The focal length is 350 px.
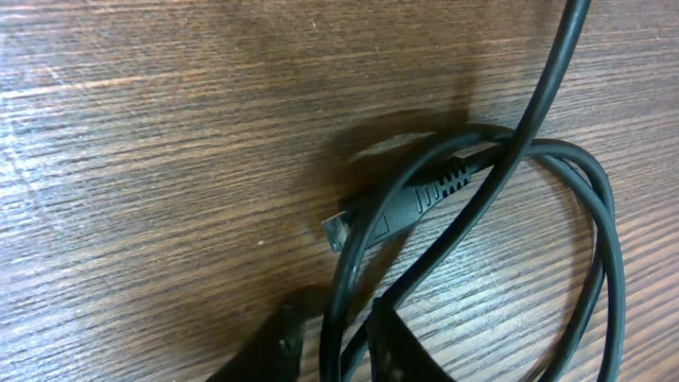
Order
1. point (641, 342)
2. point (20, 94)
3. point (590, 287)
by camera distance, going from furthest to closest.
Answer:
point (641, 342)
point (590, 287)
point (20, 94)

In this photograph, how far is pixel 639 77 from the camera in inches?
5.46

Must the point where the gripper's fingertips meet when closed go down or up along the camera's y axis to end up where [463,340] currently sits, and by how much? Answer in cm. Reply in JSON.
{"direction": "down", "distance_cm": 2.1}

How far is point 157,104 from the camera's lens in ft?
0.25

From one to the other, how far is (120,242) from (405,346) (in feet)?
0.22

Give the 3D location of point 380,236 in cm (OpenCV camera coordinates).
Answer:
(1.1, 1.2, 9.6)

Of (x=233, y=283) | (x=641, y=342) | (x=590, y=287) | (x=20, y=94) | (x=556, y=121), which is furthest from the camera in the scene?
(x=641, y=342)

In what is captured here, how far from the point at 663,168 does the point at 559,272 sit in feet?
0.24

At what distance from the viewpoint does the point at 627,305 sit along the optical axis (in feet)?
0.55

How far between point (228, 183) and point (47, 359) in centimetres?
5.6

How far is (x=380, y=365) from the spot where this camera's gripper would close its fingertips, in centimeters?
2.1

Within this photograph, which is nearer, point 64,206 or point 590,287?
point 64,206

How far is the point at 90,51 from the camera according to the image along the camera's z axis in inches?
2.75

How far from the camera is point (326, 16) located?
0.284 ft

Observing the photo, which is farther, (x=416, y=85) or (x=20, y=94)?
(x=416, y=85)

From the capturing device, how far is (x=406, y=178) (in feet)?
0.31

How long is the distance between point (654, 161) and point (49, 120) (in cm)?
21.8

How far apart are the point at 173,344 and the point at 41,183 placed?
0.05 m

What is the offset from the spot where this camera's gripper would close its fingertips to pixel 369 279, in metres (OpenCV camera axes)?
(0.010, -0.007, 0.011)

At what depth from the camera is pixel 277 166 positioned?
89mm

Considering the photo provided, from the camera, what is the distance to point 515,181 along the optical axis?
4.81 inches

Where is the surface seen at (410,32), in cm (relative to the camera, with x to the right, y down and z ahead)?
(2.0, -4.5, 9.6)

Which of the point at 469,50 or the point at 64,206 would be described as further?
the point at 469,50

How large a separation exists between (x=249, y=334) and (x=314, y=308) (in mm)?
19

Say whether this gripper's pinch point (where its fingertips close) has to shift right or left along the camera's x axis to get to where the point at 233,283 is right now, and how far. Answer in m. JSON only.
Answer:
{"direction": "left", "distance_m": 0.027}

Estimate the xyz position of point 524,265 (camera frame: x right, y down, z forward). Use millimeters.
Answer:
(72, 29, 133)

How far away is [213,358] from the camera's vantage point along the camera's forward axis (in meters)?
0.09
